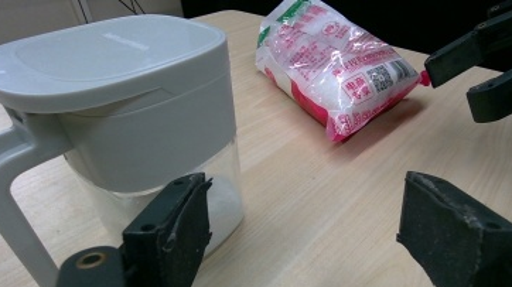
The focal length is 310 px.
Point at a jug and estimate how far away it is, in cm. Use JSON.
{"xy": [112, 88], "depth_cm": 9.8}
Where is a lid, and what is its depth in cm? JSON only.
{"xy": [74, 68], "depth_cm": 10.6}
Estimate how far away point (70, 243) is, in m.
0.186
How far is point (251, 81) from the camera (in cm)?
37.5
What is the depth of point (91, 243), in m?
0.186
